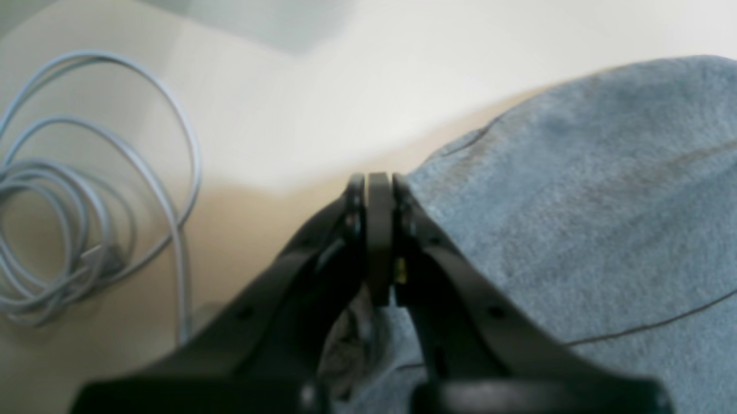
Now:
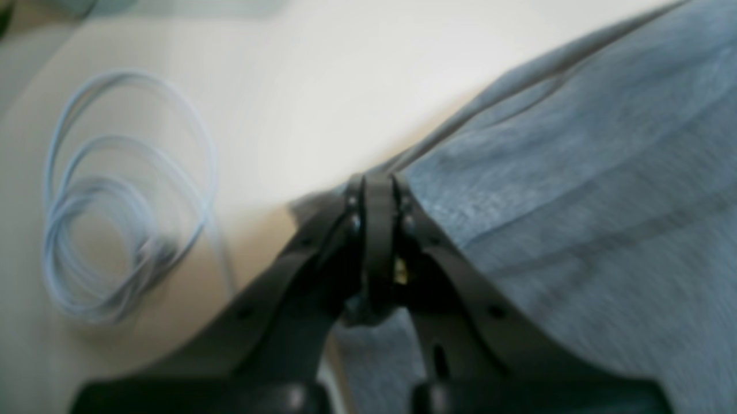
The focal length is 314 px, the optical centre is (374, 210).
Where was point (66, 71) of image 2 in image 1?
[32, 31]
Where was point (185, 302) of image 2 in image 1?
[125, 322]
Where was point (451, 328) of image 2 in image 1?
on the gripper
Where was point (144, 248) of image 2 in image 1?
[87, 254]
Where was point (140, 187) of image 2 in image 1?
[98, 185]
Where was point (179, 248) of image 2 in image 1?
[132, 262]
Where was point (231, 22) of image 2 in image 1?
[248, 44]
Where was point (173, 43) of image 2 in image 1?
[176, 43]
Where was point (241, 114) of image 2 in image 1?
[238, 138]
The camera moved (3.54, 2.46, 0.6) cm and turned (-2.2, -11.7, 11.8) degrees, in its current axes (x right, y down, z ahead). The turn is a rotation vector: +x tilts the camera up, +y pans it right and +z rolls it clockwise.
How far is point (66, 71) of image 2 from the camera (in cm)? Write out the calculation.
Match in image 1: (32, 31)
Lens distortion: too large to triangulate
Depth by eye ≈ 24.5 cm
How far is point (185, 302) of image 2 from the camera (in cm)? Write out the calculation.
Match in image 1: (125, 322)
Lens distortion: small
Without the rotation = (125, 322) rotated by (2.2, 11.7, -11.8) degrees = (240, 333)
Disparity in x = 240 - 185 = 55 px
Pixels from centre = 240 - 374 = -134 px
Depth = (focal length * move right - pixels from centre * move ahead) / disparity = (314 * 3.54 - (-134) * 0.6) / 55 = (1111.56 - (-80.4)) / 55 = 1191.96 / 55 = 21.7 cm
